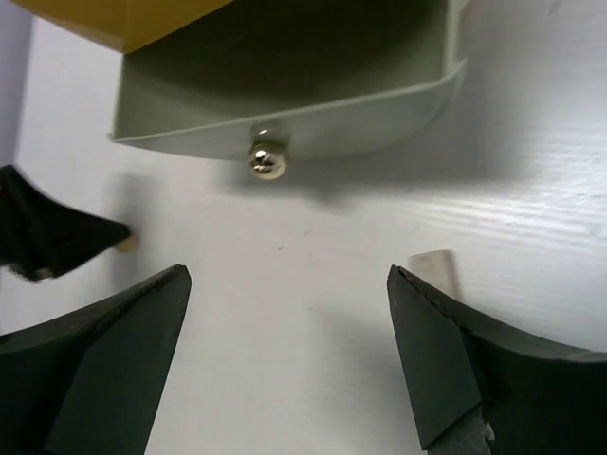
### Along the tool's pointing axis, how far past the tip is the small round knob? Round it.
0.07 metres

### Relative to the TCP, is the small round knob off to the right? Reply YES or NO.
NO

